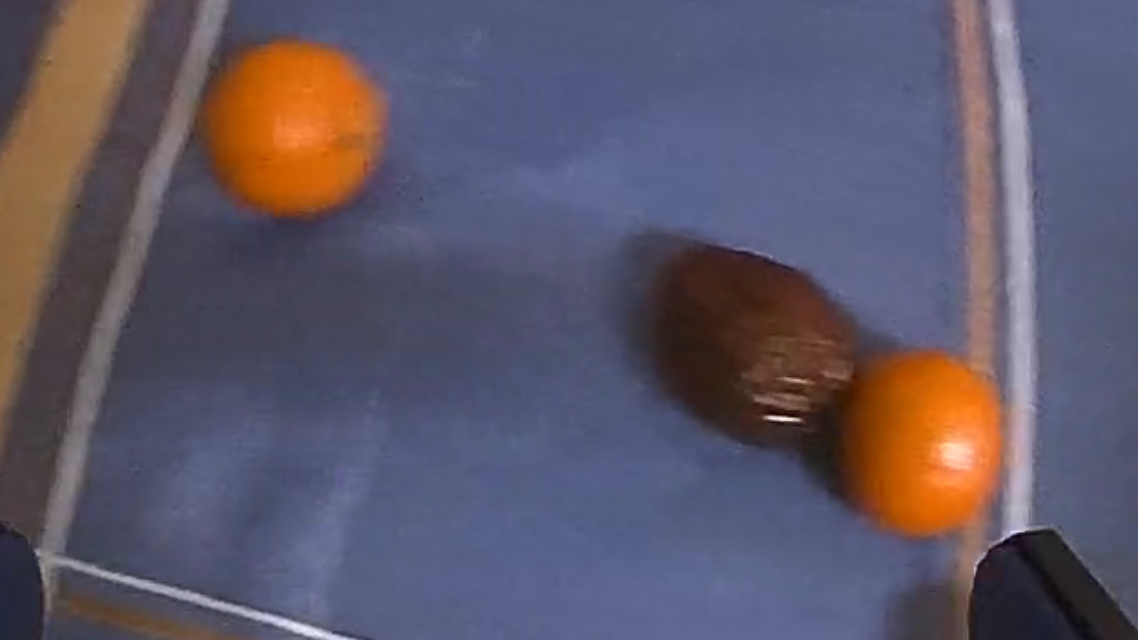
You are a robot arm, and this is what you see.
Does the width of the dark wrinkled fruit located at (746, 338) fall short of 100 mm?
a: No
b: Yes
Answer: b
Which horizontal direction must the dark wrinkled fruit located at (746, 338) itself travel to be centred in the picture?
a: right
b: left
Answer: b
